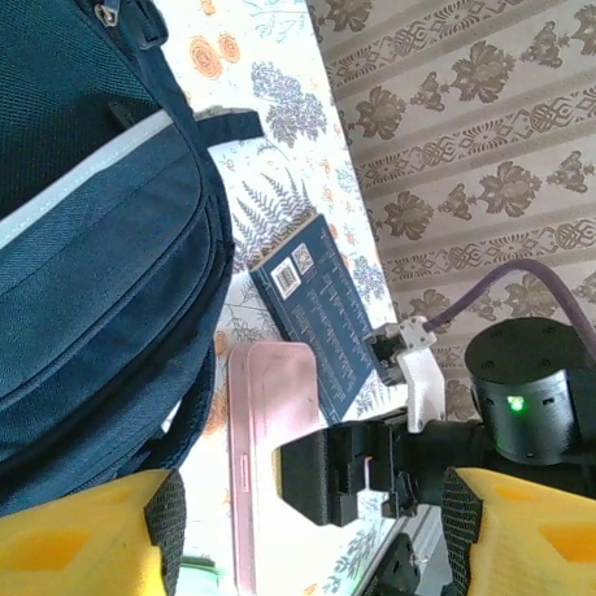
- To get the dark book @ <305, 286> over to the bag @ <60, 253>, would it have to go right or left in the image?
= left
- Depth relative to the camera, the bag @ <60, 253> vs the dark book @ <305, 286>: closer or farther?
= closer
